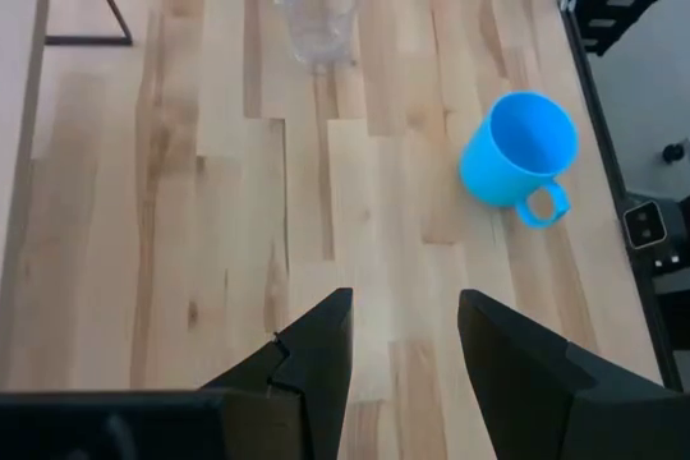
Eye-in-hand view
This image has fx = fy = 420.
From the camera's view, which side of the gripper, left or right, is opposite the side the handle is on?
left

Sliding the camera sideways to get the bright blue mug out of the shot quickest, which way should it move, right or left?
left

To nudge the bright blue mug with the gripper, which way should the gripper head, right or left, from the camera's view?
right

